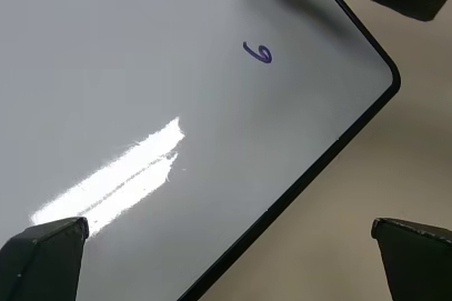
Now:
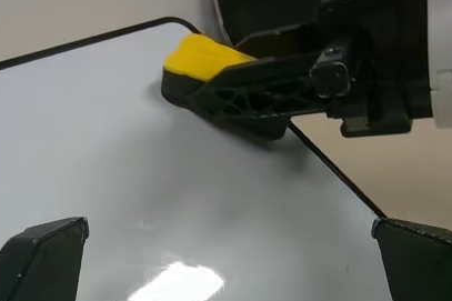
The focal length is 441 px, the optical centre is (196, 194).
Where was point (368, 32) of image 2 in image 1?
out of view
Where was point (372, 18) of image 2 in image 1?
out of view
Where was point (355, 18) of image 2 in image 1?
out of view
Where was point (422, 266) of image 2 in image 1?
on the gripper
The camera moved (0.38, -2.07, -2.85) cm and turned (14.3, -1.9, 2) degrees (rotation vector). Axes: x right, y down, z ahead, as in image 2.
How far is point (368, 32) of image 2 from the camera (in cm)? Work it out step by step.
Match in image 1: out of view, so can't triangulate
Depth ≈ 15.4 cm
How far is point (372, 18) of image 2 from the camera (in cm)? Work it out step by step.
Match in image 1: out of view, so can't triangulate
Depth ≈ 15.1 cm
